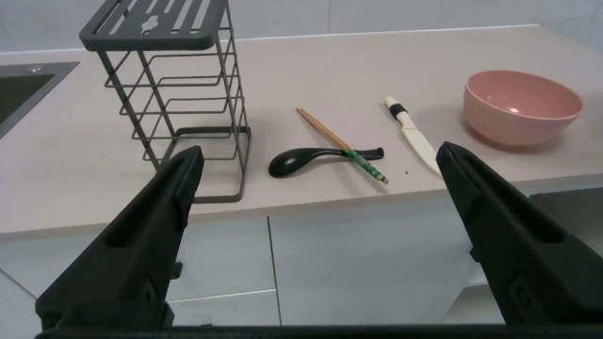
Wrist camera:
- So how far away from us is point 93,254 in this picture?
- 75 mm
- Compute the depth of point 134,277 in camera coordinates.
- 73 mm
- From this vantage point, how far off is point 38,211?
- 377 mm
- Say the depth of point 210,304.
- 551 mm
